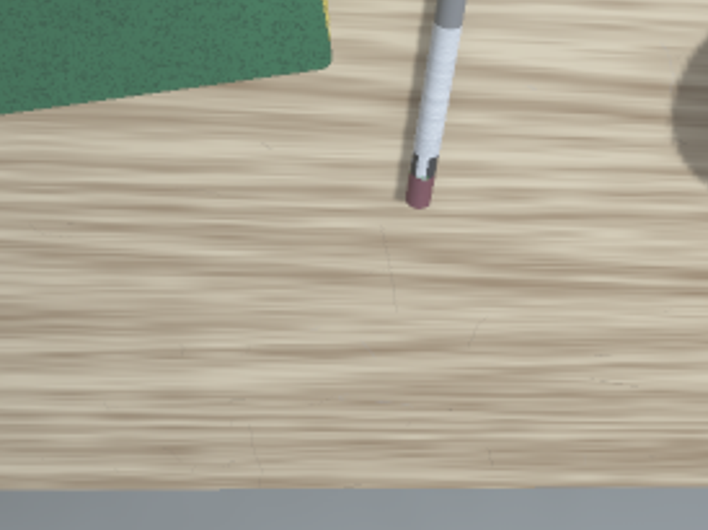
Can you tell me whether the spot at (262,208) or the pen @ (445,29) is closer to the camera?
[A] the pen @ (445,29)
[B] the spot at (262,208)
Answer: A
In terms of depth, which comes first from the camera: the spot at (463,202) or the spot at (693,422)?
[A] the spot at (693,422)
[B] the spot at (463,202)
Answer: B
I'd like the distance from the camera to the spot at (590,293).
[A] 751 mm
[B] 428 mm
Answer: B
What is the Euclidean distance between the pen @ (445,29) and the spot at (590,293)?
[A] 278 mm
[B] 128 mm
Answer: B
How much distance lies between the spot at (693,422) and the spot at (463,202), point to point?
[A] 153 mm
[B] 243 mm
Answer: A
